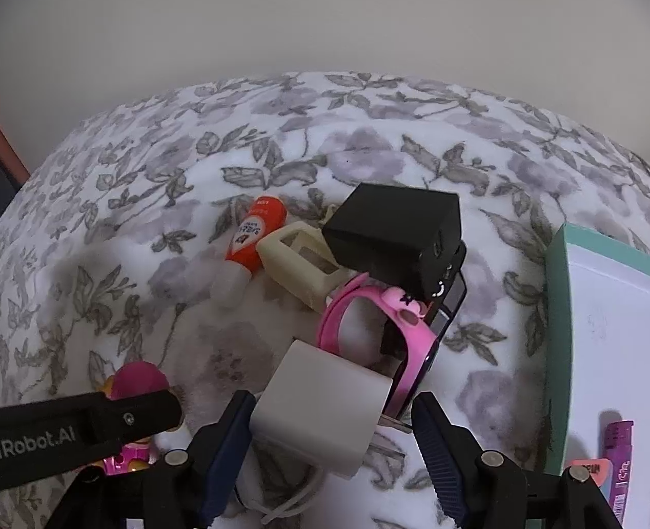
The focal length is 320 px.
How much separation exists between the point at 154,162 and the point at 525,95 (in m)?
0.433

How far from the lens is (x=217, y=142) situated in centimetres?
29.1

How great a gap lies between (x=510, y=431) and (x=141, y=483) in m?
0.156

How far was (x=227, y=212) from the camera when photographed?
221 mm

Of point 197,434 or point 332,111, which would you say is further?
point 332,111

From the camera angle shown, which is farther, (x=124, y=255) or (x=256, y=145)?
(x=256, y=145)

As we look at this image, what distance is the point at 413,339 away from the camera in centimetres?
11.0

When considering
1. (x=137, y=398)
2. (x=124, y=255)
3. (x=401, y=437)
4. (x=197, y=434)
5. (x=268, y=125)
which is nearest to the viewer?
(x=197, y=434)

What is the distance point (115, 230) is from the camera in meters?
0.245

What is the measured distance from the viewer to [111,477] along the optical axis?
57 mm

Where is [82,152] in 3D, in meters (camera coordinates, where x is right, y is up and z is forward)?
(-0.410, 0.211, 0.398)

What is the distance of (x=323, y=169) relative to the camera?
0.236 metres

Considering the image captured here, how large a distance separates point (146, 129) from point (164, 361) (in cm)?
35.6

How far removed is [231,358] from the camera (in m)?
0.161

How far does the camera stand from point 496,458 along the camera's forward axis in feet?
0.206

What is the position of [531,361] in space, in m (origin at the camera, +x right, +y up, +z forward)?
(0.111, -0.048, 0.137)

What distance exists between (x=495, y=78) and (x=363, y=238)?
0.331m

